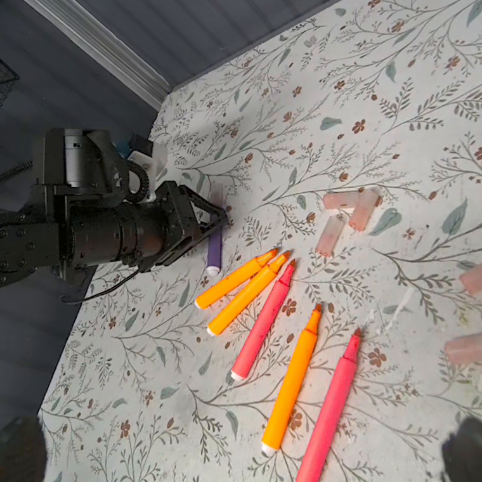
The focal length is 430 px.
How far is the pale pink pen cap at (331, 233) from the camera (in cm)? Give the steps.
True size ≈ 4.4 cm
Endpoints: (321, 255), (341, 212)
Apparent size = √((341 − 321)² + (255 − 212)²) = 47 px
Distance = focal length × true size / apparent size = 430 × 4.4 / 47 = 40.3 cm
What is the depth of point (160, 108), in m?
0.95
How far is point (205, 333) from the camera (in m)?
0.49
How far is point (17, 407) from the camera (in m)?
0.68
